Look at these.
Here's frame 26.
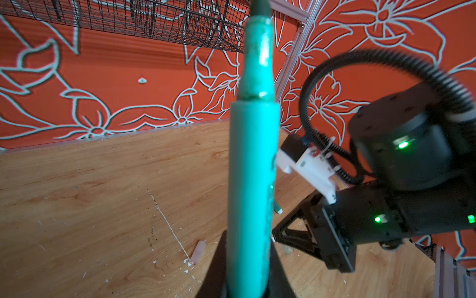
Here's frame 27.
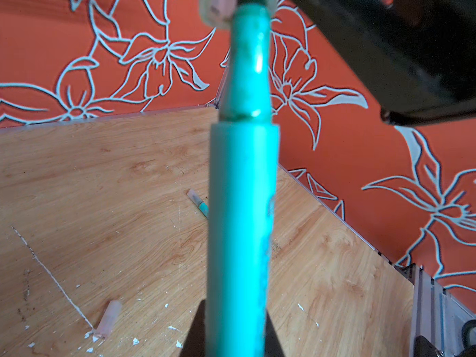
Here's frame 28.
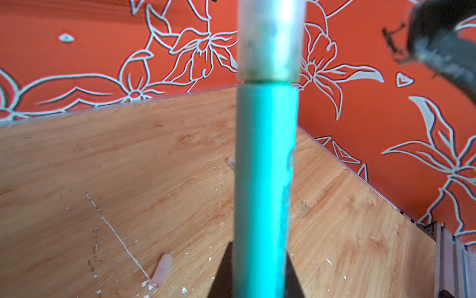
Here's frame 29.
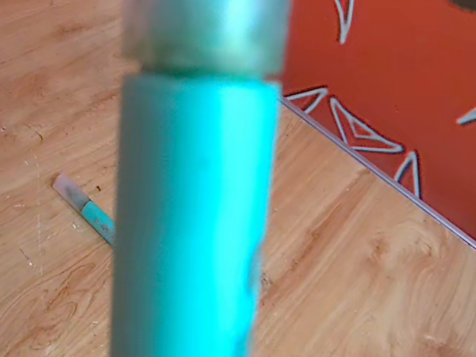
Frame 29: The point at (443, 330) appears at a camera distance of 500 millimetres.
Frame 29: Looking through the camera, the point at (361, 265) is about 512 millimetres away.
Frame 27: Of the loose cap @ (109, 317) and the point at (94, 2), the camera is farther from the point at (94, 2).
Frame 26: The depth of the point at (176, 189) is 392 millimetres.
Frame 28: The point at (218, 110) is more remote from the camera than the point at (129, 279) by 318 millimetres.
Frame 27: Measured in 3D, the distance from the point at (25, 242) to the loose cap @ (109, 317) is 147 millimetres.
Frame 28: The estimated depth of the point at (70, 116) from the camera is 439 millimetres.
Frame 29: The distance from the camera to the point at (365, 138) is 707 millimetres.
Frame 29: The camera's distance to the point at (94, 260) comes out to 387 millimetres.
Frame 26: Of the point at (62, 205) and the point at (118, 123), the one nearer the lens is the point at (62, 205).
